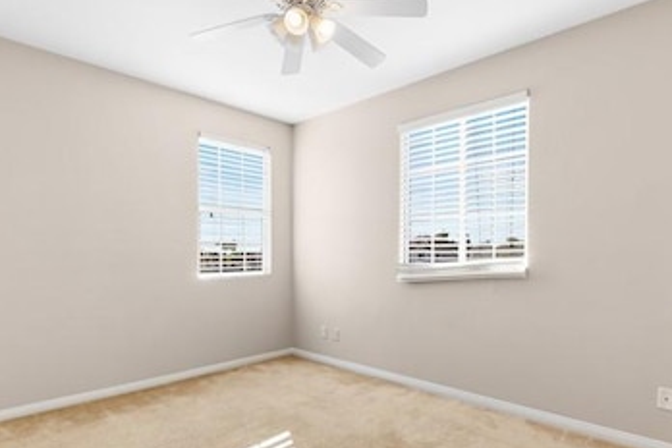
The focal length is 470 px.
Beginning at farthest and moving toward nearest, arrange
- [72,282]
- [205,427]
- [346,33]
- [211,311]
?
[211,311]
[72,282]
[205,427]
[346,33]

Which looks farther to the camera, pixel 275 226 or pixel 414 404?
pixel 275 226

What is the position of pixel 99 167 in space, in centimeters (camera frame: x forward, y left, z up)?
(384, 186, 43)

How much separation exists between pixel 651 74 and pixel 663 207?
79 cm

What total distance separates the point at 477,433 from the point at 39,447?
2.67 m

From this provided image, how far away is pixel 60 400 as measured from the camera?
11.5 feet

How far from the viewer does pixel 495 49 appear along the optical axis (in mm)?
3441

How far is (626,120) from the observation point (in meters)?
2.80

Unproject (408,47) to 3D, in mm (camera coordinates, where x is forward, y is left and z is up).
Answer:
(3418, -533, 1254)

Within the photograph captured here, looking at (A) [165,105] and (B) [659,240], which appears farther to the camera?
(A) [165,105]

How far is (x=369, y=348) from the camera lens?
432 centimetres

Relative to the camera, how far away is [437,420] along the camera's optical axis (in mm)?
3144

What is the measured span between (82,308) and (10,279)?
52cm

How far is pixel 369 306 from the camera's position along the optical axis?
4.35 meters

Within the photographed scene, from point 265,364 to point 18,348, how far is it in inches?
83.4

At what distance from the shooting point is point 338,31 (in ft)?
8.12

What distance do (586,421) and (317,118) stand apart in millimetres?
3635

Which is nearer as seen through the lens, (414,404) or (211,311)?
(414,404)

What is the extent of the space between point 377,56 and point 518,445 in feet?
7.92

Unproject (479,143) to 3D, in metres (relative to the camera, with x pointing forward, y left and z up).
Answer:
(3.64, -1.13, 0.61)

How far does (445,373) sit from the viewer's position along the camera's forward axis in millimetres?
3691

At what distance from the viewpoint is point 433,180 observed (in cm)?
395

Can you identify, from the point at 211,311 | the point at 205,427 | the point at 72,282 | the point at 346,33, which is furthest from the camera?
the point at 211,311
